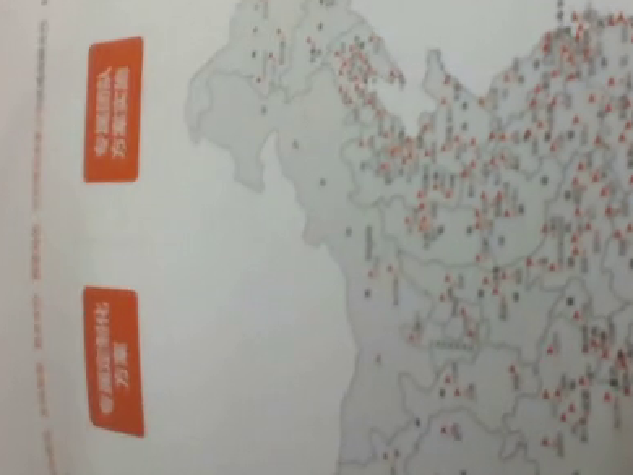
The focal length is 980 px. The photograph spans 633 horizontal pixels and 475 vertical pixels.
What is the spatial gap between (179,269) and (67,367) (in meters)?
0.04

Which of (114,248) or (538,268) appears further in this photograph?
(114,248)

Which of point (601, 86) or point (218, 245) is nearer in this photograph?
point (601, 86)

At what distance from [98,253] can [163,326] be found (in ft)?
0.06

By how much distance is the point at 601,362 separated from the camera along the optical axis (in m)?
0.14

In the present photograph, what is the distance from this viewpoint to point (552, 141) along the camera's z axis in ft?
0.45

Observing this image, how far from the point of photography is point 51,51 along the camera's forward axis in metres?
0.20

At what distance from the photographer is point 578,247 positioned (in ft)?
0.45

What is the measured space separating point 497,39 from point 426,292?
0.130 ft

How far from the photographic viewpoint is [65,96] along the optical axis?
194 millimetres

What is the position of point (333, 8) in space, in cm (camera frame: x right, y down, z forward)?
(0.3, -3.8, 16.2)

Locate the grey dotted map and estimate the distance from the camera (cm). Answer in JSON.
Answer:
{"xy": [476, 198], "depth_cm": 14.4}

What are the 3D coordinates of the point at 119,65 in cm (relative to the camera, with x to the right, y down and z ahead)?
(-3.7, -3.3, 18.5)

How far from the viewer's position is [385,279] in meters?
0.16

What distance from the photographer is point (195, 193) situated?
6.93 inches

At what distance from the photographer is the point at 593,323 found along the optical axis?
0.14m

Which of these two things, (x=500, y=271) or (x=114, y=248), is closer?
(x=500, y=271)

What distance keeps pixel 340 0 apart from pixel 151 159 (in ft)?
0.15
